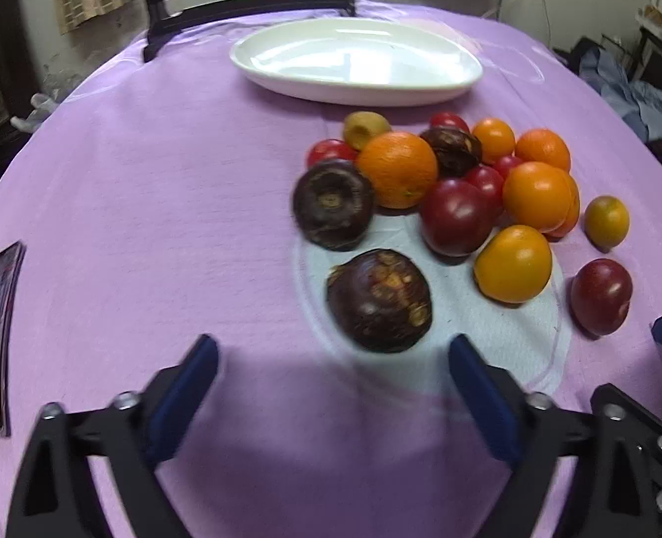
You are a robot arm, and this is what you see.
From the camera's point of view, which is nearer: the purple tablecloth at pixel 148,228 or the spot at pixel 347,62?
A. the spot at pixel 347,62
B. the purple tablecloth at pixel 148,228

B. the purple tablecloth at pixel 148,228

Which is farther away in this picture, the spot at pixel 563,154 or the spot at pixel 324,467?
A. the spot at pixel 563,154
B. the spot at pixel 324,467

A. the spot at pixel 563,154

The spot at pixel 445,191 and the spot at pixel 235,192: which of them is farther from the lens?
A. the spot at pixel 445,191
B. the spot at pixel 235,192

B. the spot at pixel 235,192

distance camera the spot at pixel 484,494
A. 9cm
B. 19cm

A. 9cm

